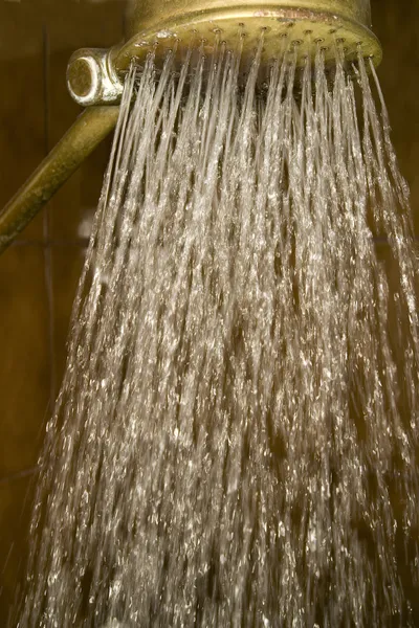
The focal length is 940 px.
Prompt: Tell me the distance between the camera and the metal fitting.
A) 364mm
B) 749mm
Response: A

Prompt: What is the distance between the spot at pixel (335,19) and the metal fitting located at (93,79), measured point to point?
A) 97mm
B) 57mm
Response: A

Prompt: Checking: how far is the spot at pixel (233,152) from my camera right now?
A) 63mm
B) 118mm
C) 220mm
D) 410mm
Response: D

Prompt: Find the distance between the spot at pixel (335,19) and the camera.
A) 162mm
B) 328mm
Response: B

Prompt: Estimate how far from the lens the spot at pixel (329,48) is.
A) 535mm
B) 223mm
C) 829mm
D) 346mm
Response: D

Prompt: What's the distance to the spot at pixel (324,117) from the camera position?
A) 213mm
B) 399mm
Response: B

